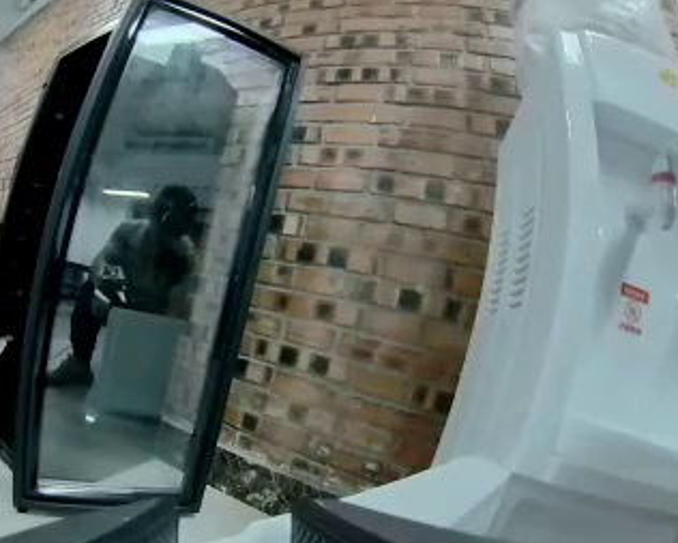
Where along the depth axis is the surface at (x=372, y=114), counting from the camera?
a: 18.5 in
b: 31.1 in
c: 52.1 in
-> b
Which one's further back, the surface at (x=357, y=162) or the surface at (x=492, y=303)?
a: the surface at (x=357, y=162)
b: the surface at (x=492, y=303)
-> a
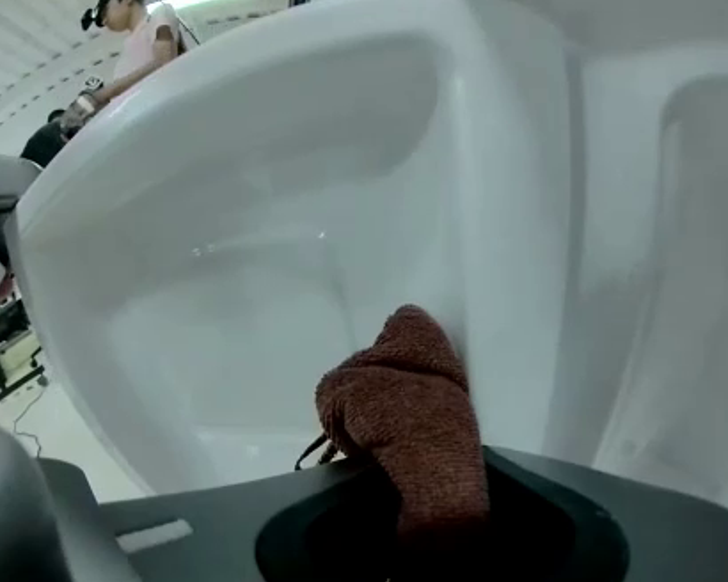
Where along the depth axis is the surface at (x=405, y=456), counting from the camera?
a: 6.0 in
b: 2.8 in
-> b
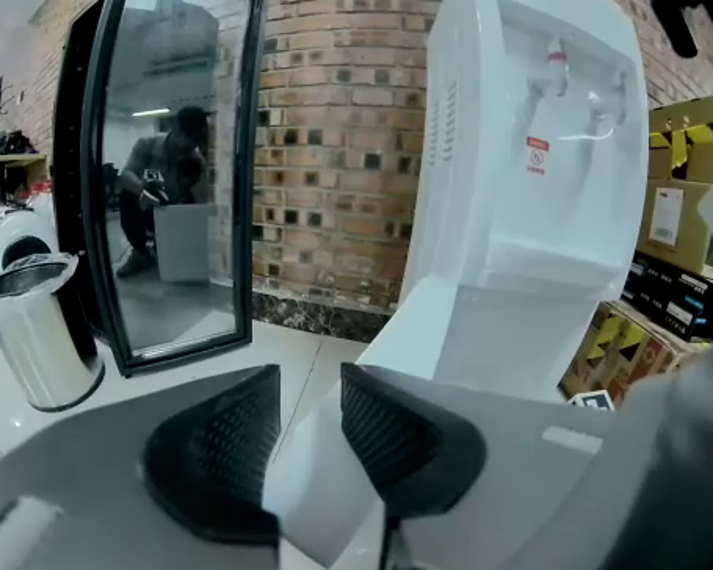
Where along the depth axis is the surface at (x=191, y=198), counting from the camera?
a: 16.9 in
b: 42.5 in
c: 26.8 in
-> a
